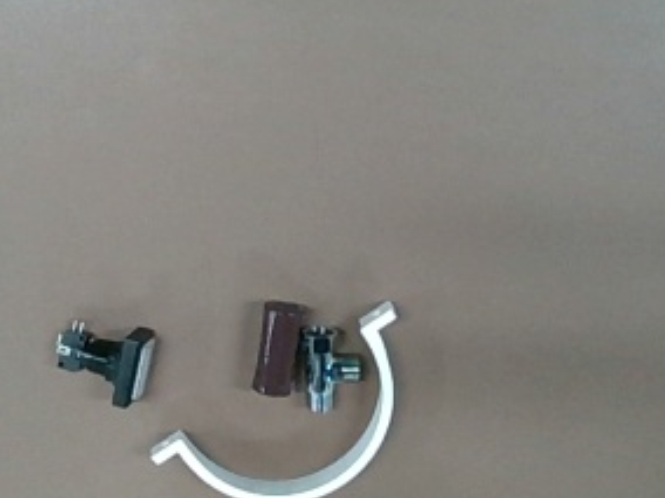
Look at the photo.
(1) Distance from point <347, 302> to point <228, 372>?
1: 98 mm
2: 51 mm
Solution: 1
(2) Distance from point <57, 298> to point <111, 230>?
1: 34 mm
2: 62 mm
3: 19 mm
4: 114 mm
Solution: 2
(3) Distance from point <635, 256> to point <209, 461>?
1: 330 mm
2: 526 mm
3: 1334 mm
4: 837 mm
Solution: 1
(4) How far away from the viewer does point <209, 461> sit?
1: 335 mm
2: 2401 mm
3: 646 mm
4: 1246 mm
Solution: 3
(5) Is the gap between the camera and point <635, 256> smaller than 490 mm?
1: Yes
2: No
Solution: 2
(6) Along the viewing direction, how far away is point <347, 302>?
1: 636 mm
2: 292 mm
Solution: 1
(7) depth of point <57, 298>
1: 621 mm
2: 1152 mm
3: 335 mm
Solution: 1
